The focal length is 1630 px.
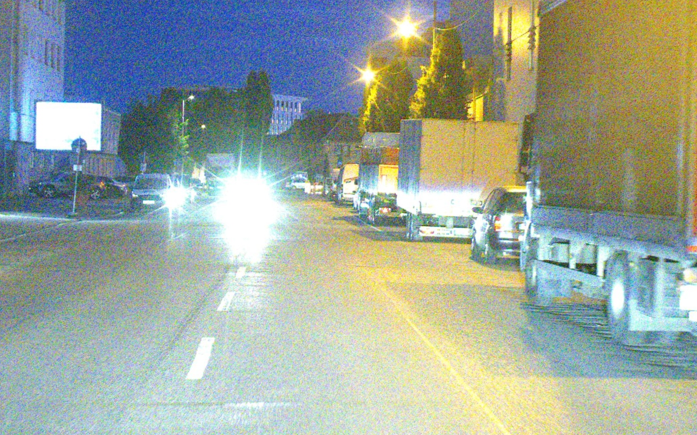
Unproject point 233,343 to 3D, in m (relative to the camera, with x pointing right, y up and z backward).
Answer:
(-1.05, -1.16, -14.99)

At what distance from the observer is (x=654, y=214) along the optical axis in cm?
1499

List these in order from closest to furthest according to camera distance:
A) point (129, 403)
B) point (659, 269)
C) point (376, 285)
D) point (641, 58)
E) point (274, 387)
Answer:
point (129, 403)
point (274, 387)
point (659, 269)
point (641, 58)
point (376, 285)

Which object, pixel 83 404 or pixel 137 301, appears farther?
pixel 137 301

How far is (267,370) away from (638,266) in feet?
15.3

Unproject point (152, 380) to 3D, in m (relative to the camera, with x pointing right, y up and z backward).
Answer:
(-1.48, -1.23, -12.31)

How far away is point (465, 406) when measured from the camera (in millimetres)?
11032

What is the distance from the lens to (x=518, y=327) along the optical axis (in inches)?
704

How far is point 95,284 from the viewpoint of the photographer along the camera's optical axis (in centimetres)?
2409

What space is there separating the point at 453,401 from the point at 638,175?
503cm

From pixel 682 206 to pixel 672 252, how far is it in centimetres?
45

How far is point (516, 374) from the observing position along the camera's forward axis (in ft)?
42.9

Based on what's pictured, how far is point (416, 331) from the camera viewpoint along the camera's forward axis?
16.7m

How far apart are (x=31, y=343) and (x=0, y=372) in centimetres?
230

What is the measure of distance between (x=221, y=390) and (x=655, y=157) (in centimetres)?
527

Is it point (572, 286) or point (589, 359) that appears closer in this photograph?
point (589, 359)

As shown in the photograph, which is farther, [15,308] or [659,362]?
[15,308]

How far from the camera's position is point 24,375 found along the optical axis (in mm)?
12471

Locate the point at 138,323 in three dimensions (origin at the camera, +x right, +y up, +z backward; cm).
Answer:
(-222, -110, -1715)

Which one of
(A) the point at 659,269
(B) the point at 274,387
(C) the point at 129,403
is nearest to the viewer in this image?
(C) the point at 129,403

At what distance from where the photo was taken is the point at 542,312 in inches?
800

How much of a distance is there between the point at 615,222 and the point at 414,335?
234cm

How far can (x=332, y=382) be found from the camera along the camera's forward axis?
12.4m
